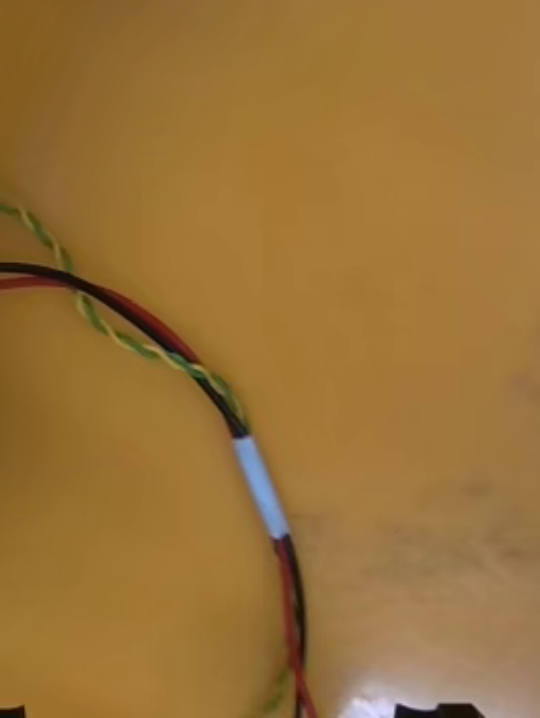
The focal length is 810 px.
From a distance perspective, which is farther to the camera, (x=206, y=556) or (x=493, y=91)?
(x=206, y=556)

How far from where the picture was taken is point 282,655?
7.34 inches

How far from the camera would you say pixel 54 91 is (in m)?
0.146

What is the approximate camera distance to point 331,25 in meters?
0.142

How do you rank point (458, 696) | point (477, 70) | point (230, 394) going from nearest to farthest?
1. point (477, 70)
2. point (230, 394)
3. point (458, 696)

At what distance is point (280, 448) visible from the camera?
169 millimetres

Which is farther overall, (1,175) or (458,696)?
(458,696)

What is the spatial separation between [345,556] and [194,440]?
0.042 metres

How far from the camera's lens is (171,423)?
0.168 meters

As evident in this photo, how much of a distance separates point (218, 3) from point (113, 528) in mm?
109

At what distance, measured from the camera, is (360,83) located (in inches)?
5.70

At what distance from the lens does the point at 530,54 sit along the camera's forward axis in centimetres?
14.3

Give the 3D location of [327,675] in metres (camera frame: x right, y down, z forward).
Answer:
(0.013, 0.072, 0.188)

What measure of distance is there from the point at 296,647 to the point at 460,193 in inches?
4.14

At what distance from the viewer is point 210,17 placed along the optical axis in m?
0.141

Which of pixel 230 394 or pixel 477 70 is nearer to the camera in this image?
pixel 477 70

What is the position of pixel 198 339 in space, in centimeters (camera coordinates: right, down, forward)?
(-1.4, -0.4, 16.1)

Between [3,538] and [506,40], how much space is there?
0.143 metres

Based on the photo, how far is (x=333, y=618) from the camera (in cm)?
18.2

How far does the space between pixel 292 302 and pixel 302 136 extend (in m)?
0.032

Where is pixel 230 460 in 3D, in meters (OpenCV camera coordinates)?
(-0.008, 0.021, 0.170)

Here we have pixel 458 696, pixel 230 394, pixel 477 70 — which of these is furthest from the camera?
pixel 458 696

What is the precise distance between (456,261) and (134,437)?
7.4 cm
